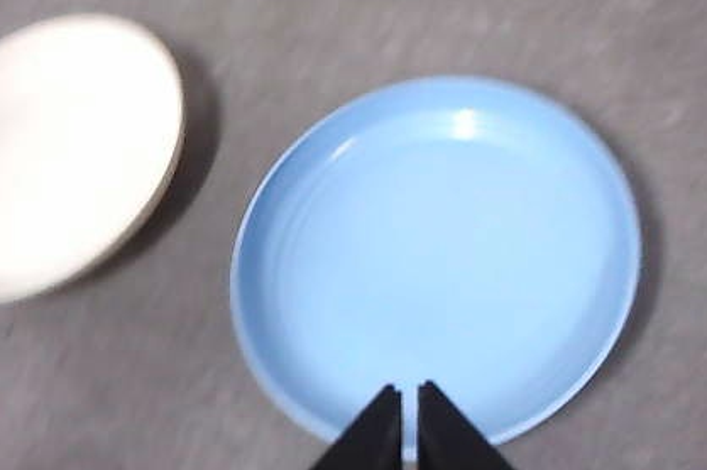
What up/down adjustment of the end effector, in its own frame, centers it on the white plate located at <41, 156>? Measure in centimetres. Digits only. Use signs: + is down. 6
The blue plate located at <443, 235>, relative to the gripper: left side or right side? right
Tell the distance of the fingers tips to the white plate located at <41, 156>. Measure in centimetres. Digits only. 43
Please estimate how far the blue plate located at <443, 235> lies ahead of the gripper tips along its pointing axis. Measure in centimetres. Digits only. 26
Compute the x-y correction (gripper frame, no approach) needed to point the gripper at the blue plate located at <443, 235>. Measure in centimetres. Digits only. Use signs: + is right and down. 2, 7
